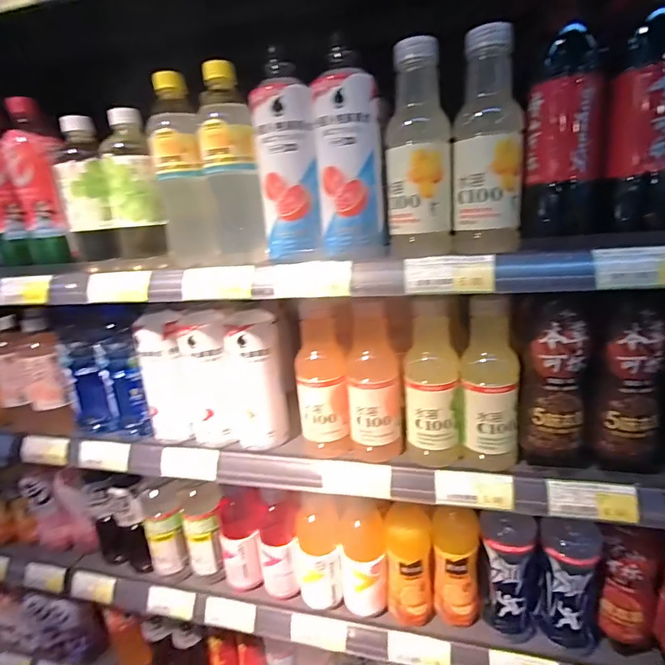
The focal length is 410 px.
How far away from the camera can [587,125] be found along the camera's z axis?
0.35m

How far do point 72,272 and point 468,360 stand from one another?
0.51 metres

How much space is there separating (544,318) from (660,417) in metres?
0.15

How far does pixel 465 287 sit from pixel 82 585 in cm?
81.7

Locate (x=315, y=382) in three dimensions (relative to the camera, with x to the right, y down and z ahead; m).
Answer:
(-0.021, 0.063, 0.526)

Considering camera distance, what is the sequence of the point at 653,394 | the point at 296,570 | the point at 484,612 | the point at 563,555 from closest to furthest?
the point at 653,394 < the point at 563,555 < the point at 484,612 < the point at 296,570

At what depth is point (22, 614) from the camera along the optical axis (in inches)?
34.45

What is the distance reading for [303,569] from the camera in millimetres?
632

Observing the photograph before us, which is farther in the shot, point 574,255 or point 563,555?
point 563,555

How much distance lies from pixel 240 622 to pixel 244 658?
0.19 meters

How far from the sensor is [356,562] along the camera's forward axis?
596 millimetres

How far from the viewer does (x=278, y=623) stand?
0.64 meters

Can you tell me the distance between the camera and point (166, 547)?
2.305 feet

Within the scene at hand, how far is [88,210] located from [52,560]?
663 millimetres

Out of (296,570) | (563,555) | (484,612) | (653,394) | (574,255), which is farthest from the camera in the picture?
(296,570)

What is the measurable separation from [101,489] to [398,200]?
2.223 ft

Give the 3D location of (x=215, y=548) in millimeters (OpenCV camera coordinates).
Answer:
(-188, 347, 678)

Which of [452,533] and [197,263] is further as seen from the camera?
[452,533]

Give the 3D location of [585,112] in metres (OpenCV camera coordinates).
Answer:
(0.216, -0.187, 0.343)

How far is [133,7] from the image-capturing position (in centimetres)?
56.6

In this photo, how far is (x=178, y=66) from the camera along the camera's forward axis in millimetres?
616

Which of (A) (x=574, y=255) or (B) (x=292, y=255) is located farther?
(B) (x=292, y=255)

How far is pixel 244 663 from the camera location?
0.77 meters
